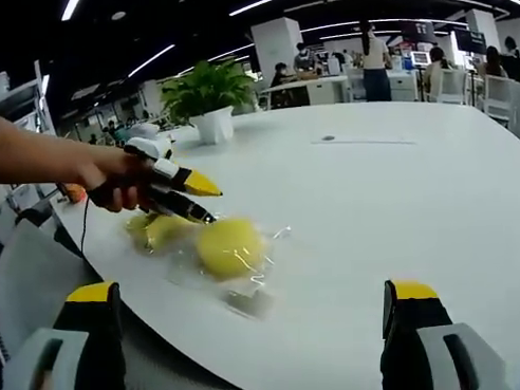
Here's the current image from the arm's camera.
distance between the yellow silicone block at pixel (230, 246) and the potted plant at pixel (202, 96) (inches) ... 25.7
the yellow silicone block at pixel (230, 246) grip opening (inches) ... 3.1
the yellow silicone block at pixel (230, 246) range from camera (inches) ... 9.9
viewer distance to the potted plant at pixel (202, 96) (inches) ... 29.3
